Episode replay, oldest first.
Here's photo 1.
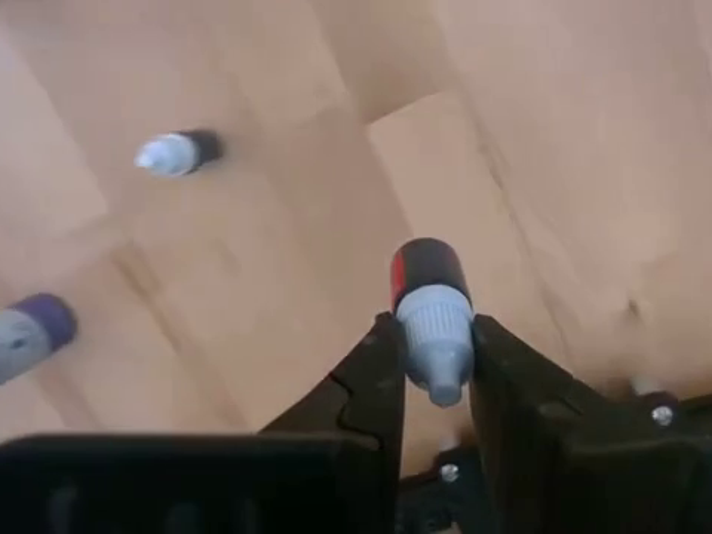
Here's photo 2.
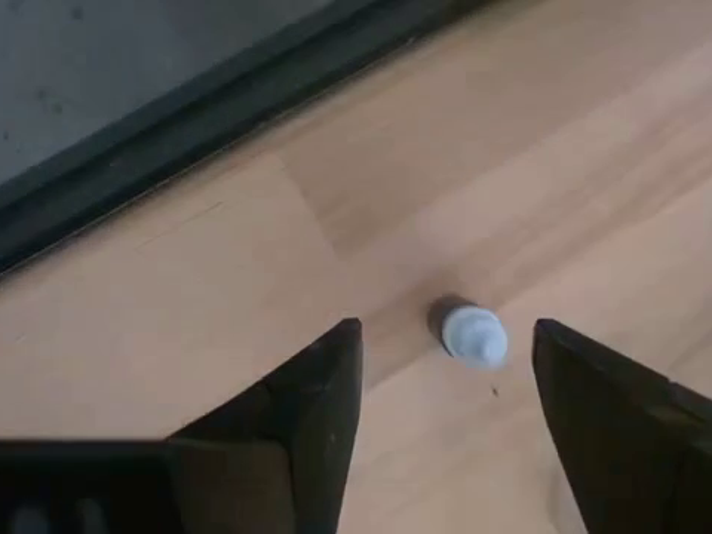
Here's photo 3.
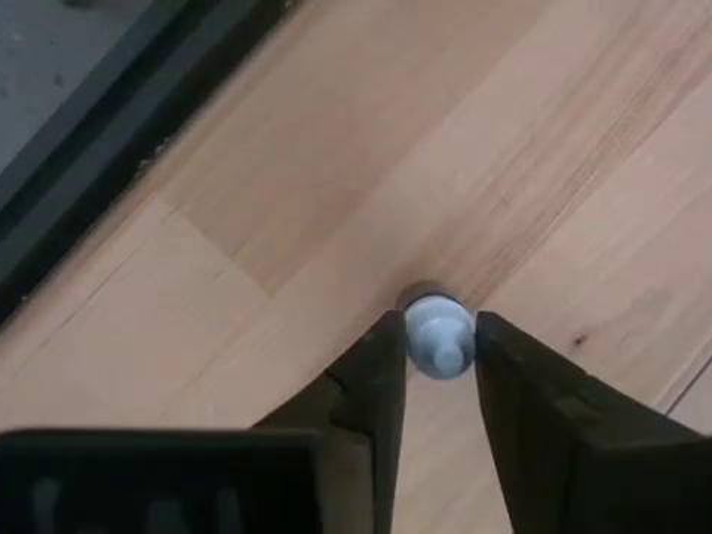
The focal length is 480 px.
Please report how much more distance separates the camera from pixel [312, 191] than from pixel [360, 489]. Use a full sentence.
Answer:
The difference in camera distance, pixel [312, 191] minus pixel [360, 489], is 7.4 centimetres.
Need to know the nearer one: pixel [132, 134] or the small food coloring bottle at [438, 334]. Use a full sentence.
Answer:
Of the two, pixel [132, 134] and the small food coloring bottle at [438, 334], the one nearest the camera is the small food coloring bottle at [438, 334].
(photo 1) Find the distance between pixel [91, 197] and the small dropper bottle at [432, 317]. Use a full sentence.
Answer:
The segment joining pixel [91, 197] and the small dropper bottle at [432, 317] has a length of 21.9 centimetres.
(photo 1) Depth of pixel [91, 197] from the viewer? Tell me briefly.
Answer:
The range from the camera to pixel [91, 197] is 25.3 centimetres.
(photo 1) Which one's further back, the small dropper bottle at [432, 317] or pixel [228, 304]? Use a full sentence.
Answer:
Measured from the camera, the farther of the small dropper bottle at [432, 317] and pixel [228, 304] is pixel [228, 304].
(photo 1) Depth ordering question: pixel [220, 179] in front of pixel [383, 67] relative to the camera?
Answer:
No.
